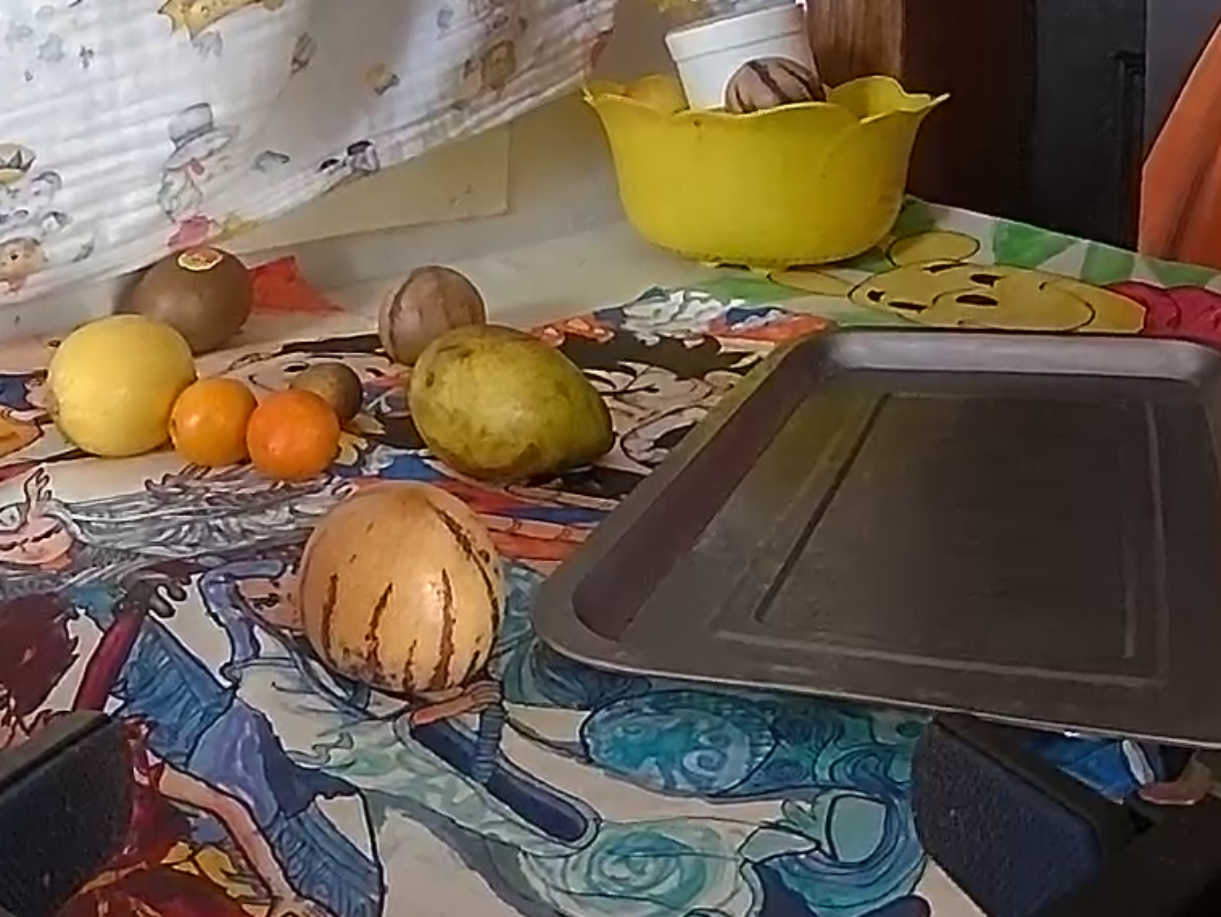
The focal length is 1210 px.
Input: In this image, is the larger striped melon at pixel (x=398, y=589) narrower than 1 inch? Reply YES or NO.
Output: NO
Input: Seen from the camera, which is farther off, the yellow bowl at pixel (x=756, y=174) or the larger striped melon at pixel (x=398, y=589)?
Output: The yellow bowl
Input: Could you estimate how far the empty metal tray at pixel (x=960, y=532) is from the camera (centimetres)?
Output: 35.2 centimetres
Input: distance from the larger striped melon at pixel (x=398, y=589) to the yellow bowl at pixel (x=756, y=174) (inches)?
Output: 16.5 inches
